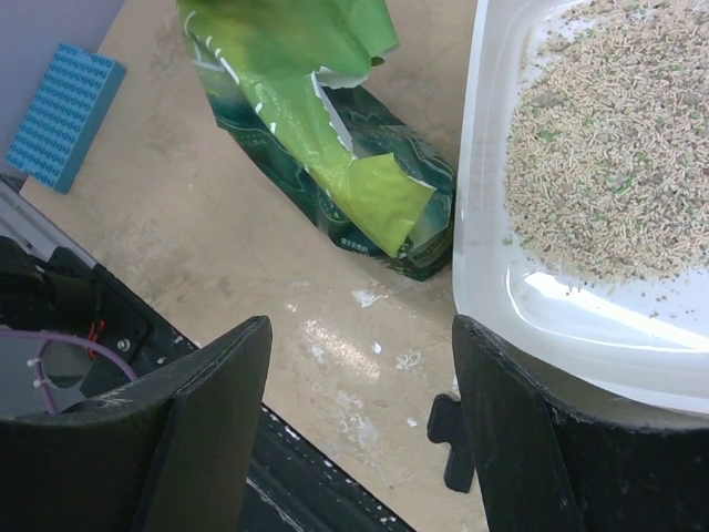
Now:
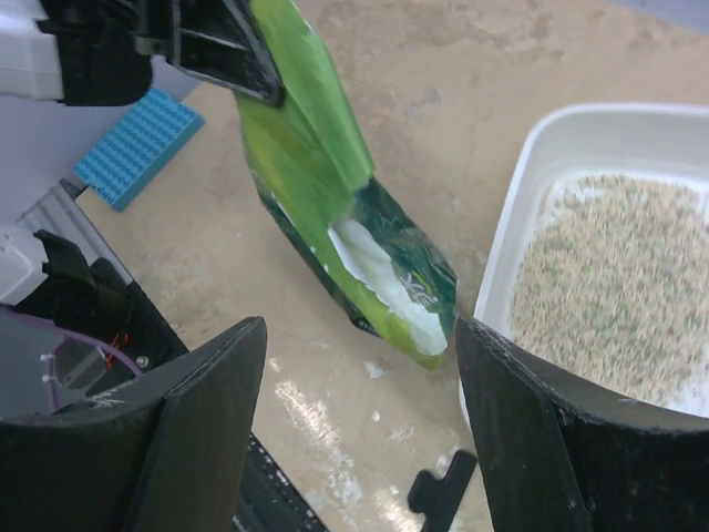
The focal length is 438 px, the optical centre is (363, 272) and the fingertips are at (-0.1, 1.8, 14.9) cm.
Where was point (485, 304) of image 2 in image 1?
[468, 195]
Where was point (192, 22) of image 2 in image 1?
out of view
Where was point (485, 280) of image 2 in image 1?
[462, 172]
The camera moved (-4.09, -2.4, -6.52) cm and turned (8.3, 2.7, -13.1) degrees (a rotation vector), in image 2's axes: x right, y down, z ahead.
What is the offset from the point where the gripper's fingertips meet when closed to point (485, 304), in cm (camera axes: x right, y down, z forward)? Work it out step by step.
Same point in image 1: (468, 195)
Lens distortion: small
Without the rotation = (468, 195) rotated by (-8.3, -2.7, 13.1) degrees = (453, 282)
Disparity in x = 453 - 485 = -32 px
Pixels from centre = 453 - 363 = 90 px
Depth = (focal length * move right - pixels from centre * move ahead) / disparity = (438 * (-4.09) - 90 * (-6.52)) / (-32) = (-1791.42 - (-586.8)) / (-32) = -1204.62 / (-32) = 37.6 cm
Right of the camera = (x - centre x) * depth / focal length = (485 - 363) * 37.6 / 438 = 10.5 cm
Down from the camera = (y - centre y) * depth / focal length = (304 - 272) * 37.6 / 438 = 2.7 cm
From the fingertips = (right, down, depth) - fingertips = (10.5, 2.7, 37.6) - (-0.1, 1.8, 14.9) = (10.6, 0.9, 22.7) cm
Between the fingers? no
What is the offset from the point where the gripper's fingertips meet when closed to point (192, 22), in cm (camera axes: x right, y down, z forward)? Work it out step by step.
Same point in image 1: out of view, so can't triangulate
Estimated depth ~ 25.6 cm
Right of the camera ~ -10.2 cm
Down from the camera ~ -14.8 cm
From the fingertips = (right, down, depth) - fingertips = (-10.2, -14.8, 25.6) - (-0.1, 1.8, 14.9) = (-10.1, -16.6, 10.7) cm
Between the fingers? no
